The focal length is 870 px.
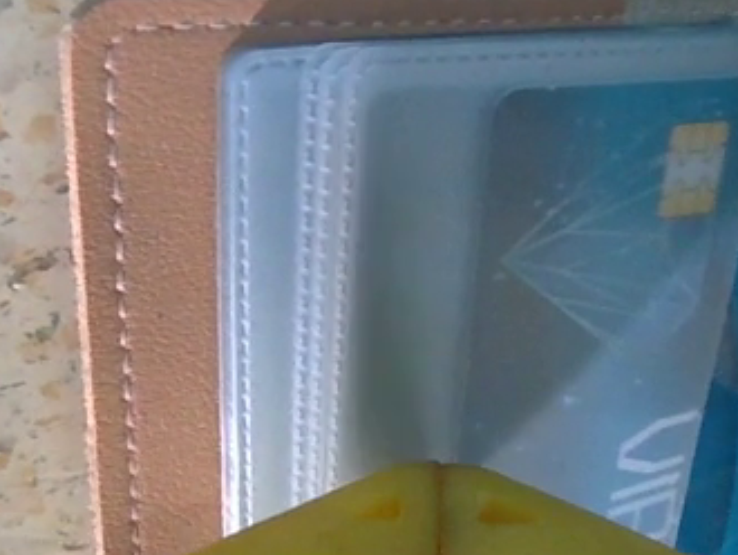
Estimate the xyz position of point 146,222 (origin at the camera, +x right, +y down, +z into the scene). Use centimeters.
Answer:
(-2.0, -0.5, 8.0)

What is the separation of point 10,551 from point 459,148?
0.205ft

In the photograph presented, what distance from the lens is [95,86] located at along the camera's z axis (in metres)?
0.074

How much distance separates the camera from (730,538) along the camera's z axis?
0.418 ft

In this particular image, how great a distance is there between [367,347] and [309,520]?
18mm

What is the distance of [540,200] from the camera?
88 millimetres

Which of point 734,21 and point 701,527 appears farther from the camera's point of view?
point 701,527

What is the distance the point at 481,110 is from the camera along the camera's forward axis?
8.1 cm

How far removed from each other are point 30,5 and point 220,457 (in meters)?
0.047

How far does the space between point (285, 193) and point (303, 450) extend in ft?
0.093

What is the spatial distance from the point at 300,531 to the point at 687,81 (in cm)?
5.9

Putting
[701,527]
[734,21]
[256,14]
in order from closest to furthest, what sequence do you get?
1. [256,14]
2. [734,21]
3. [701,527]

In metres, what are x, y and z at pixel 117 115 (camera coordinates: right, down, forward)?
(-0.022, -0.014, 0.075)

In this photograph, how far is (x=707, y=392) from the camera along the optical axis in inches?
4.39

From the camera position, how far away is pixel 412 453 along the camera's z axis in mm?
96

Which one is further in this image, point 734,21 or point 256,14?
point 734,21

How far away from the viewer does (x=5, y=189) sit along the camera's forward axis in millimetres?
80

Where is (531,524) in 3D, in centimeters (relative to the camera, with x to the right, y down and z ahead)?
(1.4, 2.1, 7.7)

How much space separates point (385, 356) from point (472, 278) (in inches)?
0.47

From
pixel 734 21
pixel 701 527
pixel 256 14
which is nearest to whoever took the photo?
pixel 256 14

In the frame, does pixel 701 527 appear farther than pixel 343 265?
Yes

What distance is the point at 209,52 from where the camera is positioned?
0.246 feet

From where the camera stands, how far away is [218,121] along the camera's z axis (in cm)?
7.7
